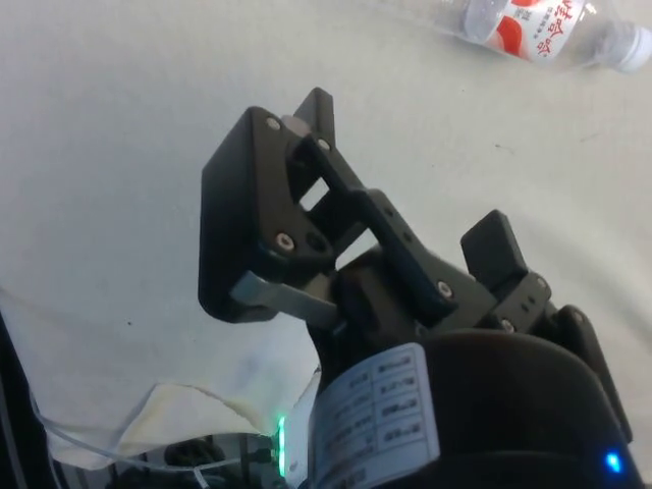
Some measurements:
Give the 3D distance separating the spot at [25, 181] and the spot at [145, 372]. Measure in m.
Approximately 0.238 m.
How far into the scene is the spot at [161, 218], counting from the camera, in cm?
Roughly 54.2 cm from the viewpoint.
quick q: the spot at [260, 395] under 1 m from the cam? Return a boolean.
true
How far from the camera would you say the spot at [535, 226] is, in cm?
That's 56.0 cm.
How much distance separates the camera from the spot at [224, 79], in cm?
Close to 47.0 cm.
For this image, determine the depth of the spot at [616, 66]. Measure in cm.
Somewhere near 43.6 cm.
